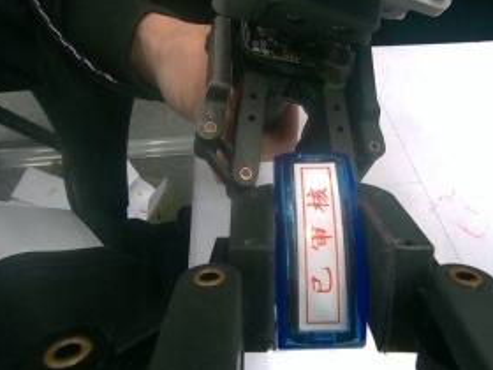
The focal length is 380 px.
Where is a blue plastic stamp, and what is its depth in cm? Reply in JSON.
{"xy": [323, 295], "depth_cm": 8.0}
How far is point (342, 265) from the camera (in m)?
0.082
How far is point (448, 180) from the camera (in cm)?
33.9
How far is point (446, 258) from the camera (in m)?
0.284
